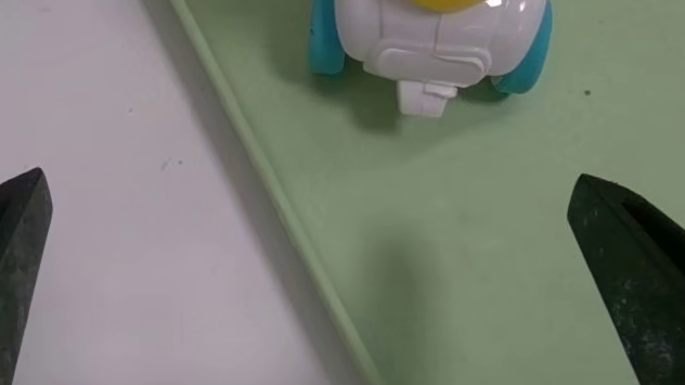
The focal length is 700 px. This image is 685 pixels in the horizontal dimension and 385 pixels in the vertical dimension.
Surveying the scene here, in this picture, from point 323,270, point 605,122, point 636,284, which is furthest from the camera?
point 605,122

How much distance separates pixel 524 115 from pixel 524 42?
3.0 cm

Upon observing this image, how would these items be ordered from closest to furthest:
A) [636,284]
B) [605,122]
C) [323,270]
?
[636,284]
[323,270]
[605,122]

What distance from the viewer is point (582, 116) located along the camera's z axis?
0.625 ft

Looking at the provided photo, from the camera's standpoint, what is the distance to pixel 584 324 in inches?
6.78

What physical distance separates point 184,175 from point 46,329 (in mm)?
53

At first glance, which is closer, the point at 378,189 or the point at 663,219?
the point at 663,219

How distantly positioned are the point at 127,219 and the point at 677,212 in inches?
5.45

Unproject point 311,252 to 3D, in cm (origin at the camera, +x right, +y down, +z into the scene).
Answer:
(-0.8, 1.4, 16.8)

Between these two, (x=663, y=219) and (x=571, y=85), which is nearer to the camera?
(x=663, y=219)

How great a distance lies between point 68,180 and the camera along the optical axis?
7.08 inches

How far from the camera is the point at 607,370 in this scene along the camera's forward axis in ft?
0.555

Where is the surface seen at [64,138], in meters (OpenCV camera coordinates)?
(-0.076, -0.015, 0.184)

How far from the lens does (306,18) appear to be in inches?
7.74

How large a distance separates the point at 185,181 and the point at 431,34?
0.236 ft

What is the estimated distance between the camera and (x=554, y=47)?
0.647 ft

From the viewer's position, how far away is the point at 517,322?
172 mm

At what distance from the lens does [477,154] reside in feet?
0.609

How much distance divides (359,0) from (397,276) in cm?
6.6

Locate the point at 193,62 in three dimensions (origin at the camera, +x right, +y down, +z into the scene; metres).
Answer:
(-0.042, -0.036, 0.193)

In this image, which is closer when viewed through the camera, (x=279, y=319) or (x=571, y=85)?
(x=279, y=319)

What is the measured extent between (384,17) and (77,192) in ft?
0.296

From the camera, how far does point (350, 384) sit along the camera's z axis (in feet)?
0.548
